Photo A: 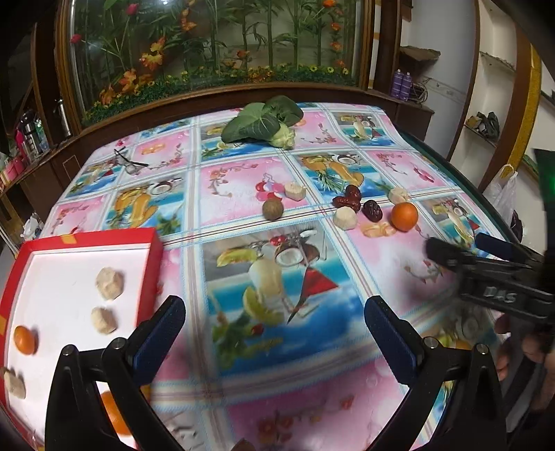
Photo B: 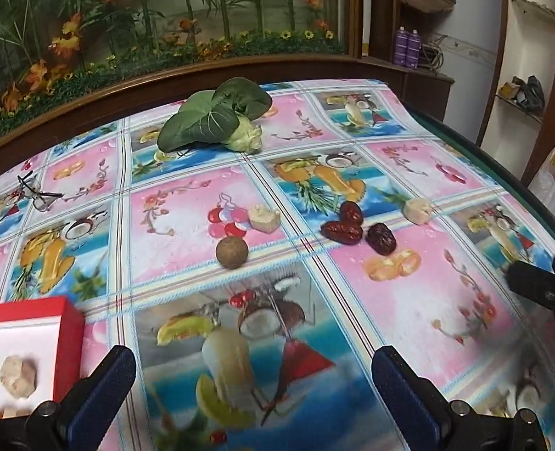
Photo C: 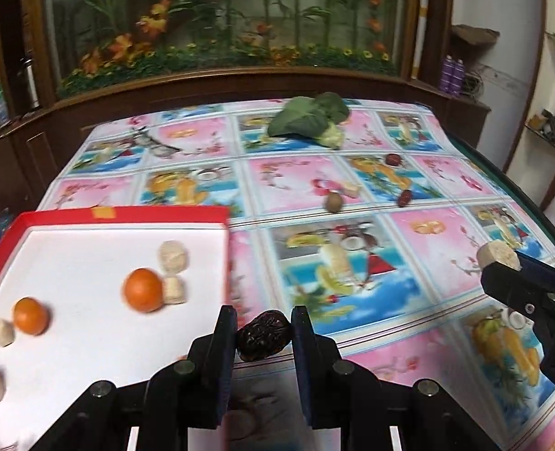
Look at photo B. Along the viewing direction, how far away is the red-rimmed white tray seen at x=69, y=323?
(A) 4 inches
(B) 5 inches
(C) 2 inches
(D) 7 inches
B
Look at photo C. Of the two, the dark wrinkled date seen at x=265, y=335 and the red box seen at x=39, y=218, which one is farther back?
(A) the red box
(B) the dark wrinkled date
A
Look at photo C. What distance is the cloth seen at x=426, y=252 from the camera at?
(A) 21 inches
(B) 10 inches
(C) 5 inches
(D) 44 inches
B
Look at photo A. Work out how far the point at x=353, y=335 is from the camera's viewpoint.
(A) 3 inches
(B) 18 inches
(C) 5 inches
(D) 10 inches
C
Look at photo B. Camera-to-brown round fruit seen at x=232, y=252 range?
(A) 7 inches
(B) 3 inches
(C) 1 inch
A
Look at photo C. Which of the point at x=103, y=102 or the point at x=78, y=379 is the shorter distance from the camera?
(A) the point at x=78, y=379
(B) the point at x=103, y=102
A
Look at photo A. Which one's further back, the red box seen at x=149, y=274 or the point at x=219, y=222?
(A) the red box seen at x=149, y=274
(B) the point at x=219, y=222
B
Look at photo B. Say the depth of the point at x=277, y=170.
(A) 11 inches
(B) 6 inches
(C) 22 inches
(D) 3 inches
A
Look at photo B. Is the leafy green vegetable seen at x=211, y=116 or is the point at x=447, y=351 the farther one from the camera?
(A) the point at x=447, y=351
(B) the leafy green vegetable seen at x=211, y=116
B
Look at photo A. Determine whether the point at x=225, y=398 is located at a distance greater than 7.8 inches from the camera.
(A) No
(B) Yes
A
